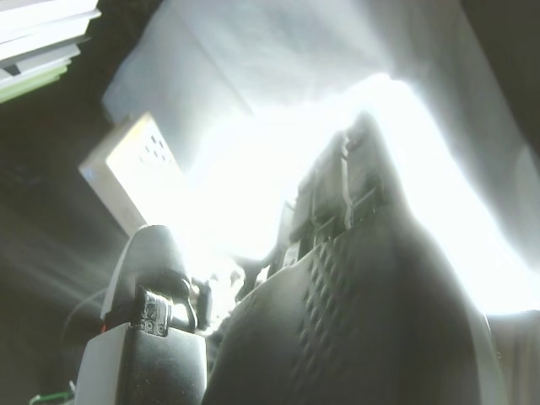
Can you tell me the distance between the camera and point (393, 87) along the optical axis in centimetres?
29.0
